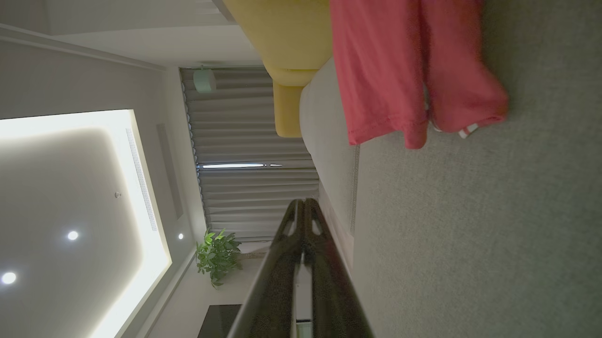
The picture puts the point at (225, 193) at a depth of 3.96 meters.
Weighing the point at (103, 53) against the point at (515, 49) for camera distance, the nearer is the point at (515, 49).
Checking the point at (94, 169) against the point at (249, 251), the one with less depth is the point at (94, 169).
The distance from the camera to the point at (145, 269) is 3.08 meters.
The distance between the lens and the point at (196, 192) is 3.89 meters.
